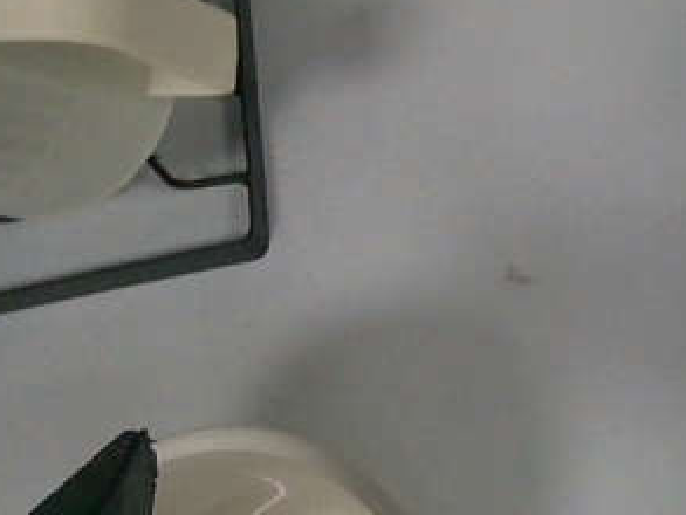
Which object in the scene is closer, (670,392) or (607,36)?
(670,392)

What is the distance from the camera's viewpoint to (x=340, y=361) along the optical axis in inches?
11.08

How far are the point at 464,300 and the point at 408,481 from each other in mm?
55

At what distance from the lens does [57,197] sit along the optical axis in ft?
0.768

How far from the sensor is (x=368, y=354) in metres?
0.280

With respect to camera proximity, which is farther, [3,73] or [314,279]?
[314,279]

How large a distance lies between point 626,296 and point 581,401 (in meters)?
0.034

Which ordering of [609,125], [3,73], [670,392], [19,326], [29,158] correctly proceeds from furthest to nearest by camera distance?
[19,326], [609,125], [670,392], [29,158], [3,73]

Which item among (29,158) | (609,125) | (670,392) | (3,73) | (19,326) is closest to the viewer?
(3,73)

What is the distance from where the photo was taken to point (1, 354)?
31.4 centimetres

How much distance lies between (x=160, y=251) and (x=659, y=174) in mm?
161

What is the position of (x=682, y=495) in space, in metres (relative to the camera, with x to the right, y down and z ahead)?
(0.089, 0.063, 0.241)

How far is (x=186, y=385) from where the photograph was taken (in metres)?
0.292

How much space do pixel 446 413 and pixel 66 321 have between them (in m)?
0.130

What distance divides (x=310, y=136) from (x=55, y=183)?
4.27 inches

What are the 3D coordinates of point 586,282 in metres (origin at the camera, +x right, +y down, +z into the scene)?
(0.072, 0.007, 0.270)

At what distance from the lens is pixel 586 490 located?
0.248 meters

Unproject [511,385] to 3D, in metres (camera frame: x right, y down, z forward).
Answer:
(0.048, 0.036, 0.265)

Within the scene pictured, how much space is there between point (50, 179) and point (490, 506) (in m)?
0.142

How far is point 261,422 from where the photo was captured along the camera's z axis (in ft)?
0.921

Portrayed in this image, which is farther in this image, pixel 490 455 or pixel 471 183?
pixel 471 183

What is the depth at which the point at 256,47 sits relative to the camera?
1.100ft

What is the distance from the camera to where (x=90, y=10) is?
165mm
